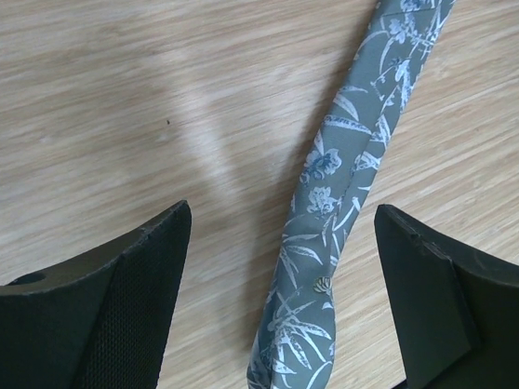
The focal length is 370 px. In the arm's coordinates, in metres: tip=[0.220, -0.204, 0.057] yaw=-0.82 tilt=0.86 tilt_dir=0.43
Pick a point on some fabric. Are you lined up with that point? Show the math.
Fabric: pixel (294, 344)
Where the gripper would land if it went straight down: (255, 196)
Error right in the picture: about 0.008 m
Error up in the picture: about -0.063 m
Picture right, in the arm's axes = (cos(yaw), sin(yaw)) = (cos(-0.82), sin(-0.82)) = (0.682, -0.731)
Picture up, in the arm's axes = (-sin(yaw), cos(yaw)) = (0.731, 0.682)
Move = error right * picture right + error up * picture up = 0.008 * (0.682, -0.731) + (-0.063) * (0.731, 0.682) = (-0.041, -0.049) m
Goal = tip + move = (0.220, -0.204) + (-0.041, -0.049) = (0.179, -0.253) m
Length of the move = sqrt((-0.041)^2 + (-0.049)^2) = 0.064 m
Lined up (within 0.02 m)? 0.064 >= 0.02, so no
